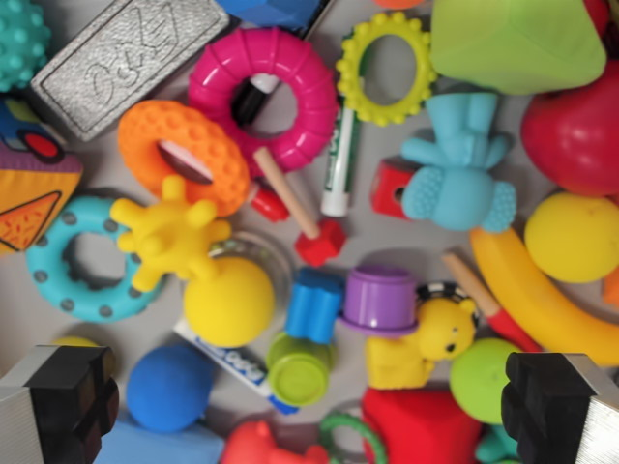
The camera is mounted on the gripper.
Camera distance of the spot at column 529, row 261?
Depth: 34.9 cm.
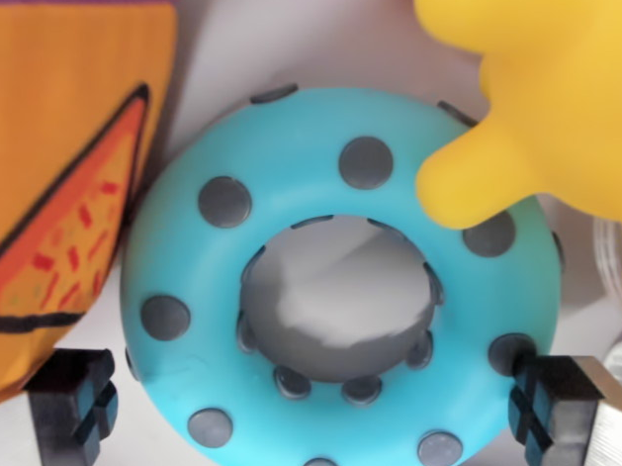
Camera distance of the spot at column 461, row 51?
Depth: 10.9 cm.
